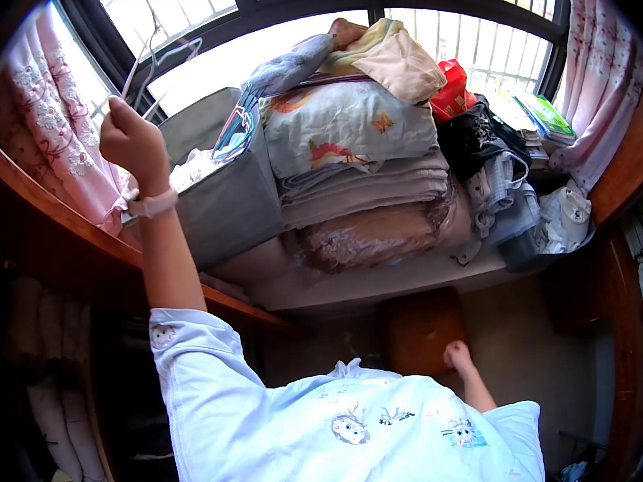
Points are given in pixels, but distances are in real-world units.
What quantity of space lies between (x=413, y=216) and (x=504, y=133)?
0.529m

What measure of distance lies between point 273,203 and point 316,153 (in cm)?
17.3

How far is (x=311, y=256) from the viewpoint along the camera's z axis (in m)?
0.758

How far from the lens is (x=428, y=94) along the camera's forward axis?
1.474 ft

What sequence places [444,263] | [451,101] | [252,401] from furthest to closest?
[444,263], [451,101], [252,401]

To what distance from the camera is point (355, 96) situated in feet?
1.682

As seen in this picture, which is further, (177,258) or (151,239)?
(177,258)

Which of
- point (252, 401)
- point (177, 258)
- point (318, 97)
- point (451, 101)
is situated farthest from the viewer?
point (451, 101)

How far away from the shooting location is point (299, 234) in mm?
758

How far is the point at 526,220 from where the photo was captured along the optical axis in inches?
24.64

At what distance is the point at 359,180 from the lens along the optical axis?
0.671 meters

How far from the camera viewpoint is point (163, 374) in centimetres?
20.5

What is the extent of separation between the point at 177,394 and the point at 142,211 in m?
0.193

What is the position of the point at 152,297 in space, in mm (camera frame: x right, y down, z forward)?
(-208, 65, 243)

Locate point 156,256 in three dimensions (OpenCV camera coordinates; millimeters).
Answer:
(-192, 15, 238)

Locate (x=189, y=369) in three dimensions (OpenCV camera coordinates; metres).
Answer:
(-0.143, 0.134, 0.208)

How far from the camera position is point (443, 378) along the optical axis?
862mm

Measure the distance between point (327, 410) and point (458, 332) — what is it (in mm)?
978

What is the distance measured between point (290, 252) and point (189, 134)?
21.95 inches

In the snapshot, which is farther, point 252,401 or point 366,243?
point 366,243

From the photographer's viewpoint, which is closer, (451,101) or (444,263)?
(451,101)

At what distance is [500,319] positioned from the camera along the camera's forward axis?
115.5 centimetres

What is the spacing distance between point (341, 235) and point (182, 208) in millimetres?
450
